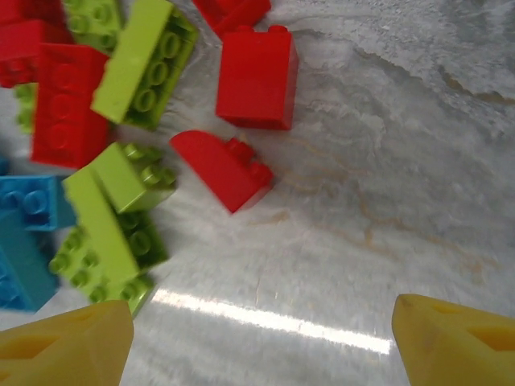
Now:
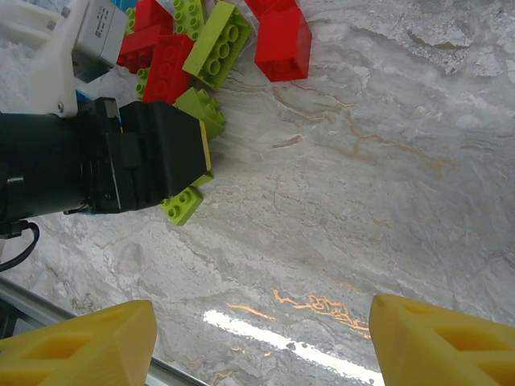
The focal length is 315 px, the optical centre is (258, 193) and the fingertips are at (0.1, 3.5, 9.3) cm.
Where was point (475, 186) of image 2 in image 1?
out of view
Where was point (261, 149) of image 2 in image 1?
[232, 225]
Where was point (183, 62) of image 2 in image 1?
[93, 94]
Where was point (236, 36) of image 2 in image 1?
[176, 48]
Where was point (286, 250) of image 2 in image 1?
[279, 364]
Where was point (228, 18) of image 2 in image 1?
[164, 25]
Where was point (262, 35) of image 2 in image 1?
[226, 71]
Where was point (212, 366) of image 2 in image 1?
out of view
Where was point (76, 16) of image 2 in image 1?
out of view
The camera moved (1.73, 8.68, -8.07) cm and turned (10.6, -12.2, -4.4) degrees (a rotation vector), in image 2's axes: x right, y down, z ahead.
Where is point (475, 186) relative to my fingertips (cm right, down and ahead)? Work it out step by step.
Match in image 1: out of view, so can't triangulate
Depth ~ 18.6 cm
Right of the camera ~ 13.0 cm
Down from the camera ~ -0.4 cm
From the fingertips = (right, down, depth) - fingertips = (13.0, -0.4, 18.6) - (0.1, 3.5, 9.3) = (12.9, -3.9, 9.3) cm
Would closing now pinch that exact spot? no
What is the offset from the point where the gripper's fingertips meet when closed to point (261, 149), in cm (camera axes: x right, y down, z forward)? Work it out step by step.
Match in image 1: (232, 225)
Lens distortion: small
Without the rotation = (232, 225) rotated by (-10.6, 12.2, 4.4) degrees = (295, 287)
Disparity in y = 287 - 149 = 138 px
Pixels from centre = 287 - 193 = 94 px
Depth = (focal length * move down - pixels from centre * move ahead) / disparity = (315 * 8.68 - 94 * (-8.07)) / 138 = (2734.2 - (-758.58)) / 138 = 3492.78 / 138 = 25.3 cm
Right of the camera = (x - centre x) * depth / focal length = (261 - 258) * 25.3 / 315 = 0.2 cm
Down from the camera = (y - centre y) * depth / focal length = (149 - 193) * 25.3 / 315 = -3.5 cm
From the fingertips = (right, down, depth) - fingertips = (0.2, -3.5, 25.3) - (0.1, 3.5, 9.3) = (0.1, -7.0, 16.0) cm
Would closing now pinch that exact spot? no
